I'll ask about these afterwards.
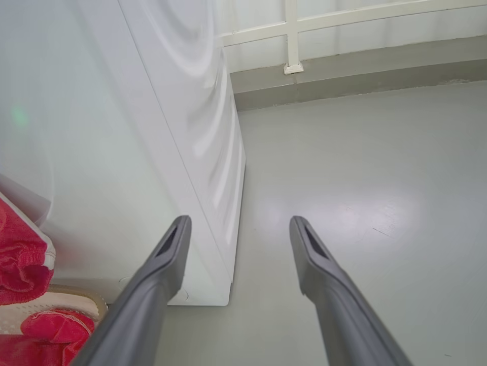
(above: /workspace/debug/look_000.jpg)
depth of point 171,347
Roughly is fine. 394 millimetres
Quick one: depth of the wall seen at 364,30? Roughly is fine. 1024 millimetres
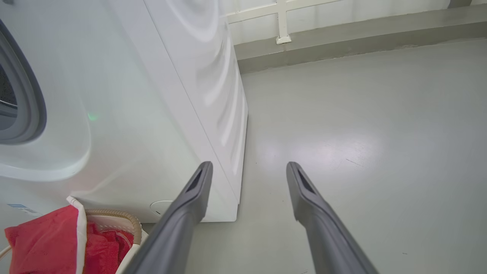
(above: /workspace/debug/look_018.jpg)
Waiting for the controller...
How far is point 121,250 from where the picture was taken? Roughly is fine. 355 millimetres
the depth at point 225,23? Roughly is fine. 487 millimetres
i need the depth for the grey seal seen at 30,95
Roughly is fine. 213 millimetres
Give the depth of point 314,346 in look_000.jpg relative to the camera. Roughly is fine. 365 millimetres
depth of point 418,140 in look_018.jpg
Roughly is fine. 462 millimetres
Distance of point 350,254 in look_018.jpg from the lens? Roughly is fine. 54 millimetres
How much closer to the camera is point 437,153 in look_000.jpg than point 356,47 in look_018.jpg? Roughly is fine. 232 millimetres
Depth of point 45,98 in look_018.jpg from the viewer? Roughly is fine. 217 millimetres
